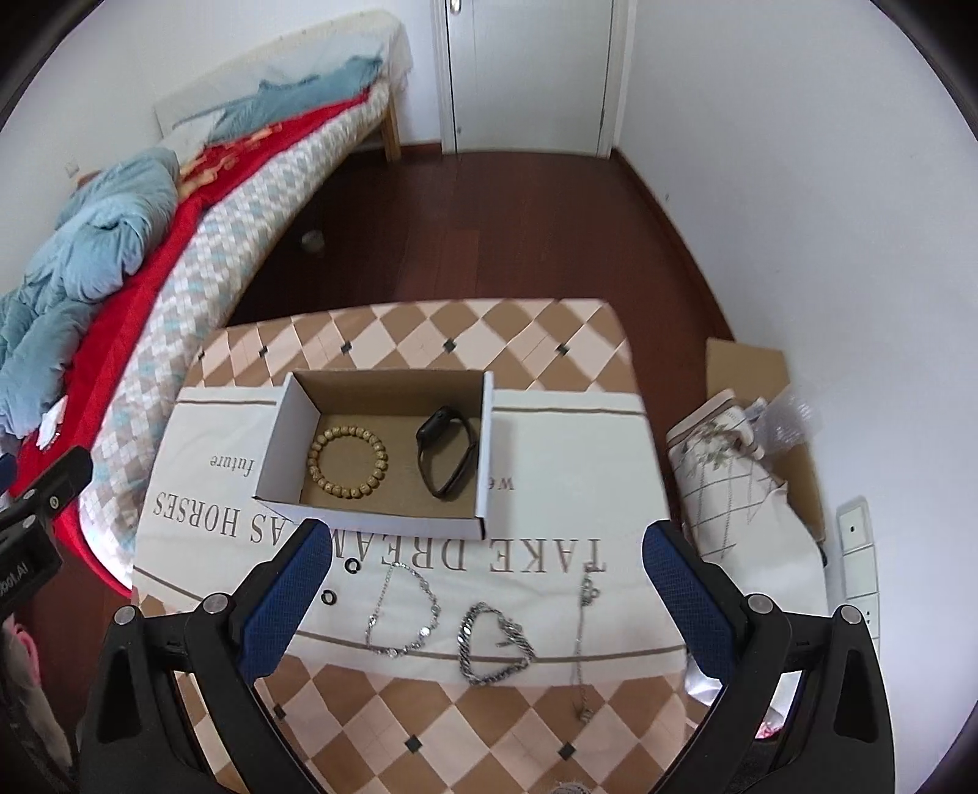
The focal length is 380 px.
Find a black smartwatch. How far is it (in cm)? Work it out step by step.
Pixel: (436, 426)
Edge pixels: (422, 476), (467, 421)
Size in the image = √((467 - 422)² + (476 - 421)²) = 71 px
Real size ≈ 6.4 cm
Depth = focal length · real size / size in the image = 380 · 6.4 / 71 = 34.3 cm
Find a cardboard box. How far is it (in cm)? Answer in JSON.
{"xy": [389, 404], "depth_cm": 34.1}
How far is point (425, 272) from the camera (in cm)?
114.5
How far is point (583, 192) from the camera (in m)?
1.442
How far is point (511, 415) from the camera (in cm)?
35.7
